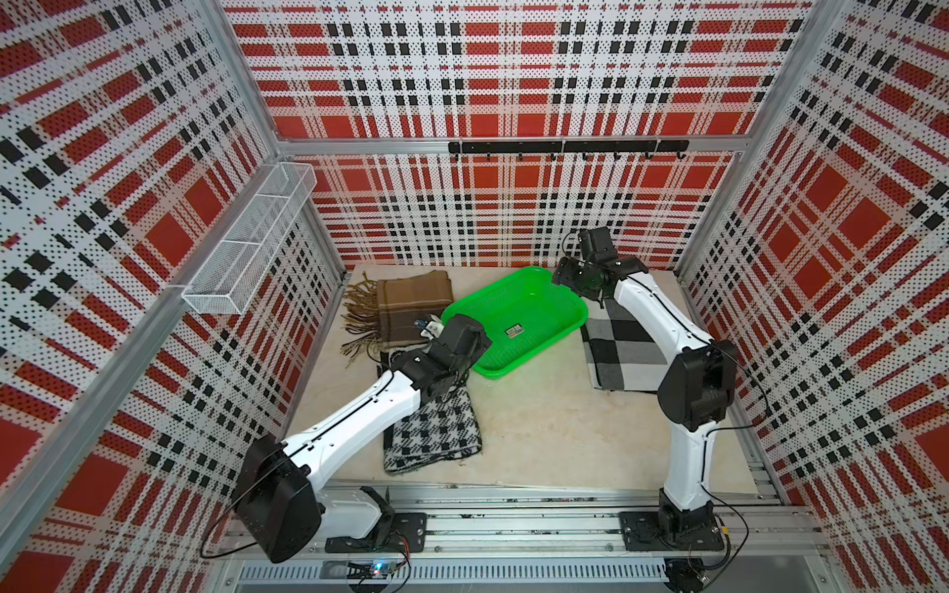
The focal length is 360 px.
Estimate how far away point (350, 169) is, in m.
0.980
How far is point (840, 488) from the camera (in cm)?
71.0
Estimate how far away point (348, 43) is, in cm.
76.0
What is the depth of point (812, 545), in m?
0.738
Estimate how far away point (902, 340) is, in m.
0.599
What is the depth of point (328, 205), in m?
1.074
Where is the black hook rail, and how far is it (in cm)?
(651, 148), 90.5 cm
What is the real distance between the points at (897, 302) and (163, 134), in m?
1.276
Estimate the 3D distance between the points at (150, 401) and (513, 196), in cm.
91.8
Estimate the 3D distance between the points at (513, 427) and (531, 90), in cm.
80.3
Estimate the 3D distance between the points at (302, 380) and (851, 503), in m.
1.287
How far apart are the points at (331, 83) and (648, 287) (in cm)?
81.4
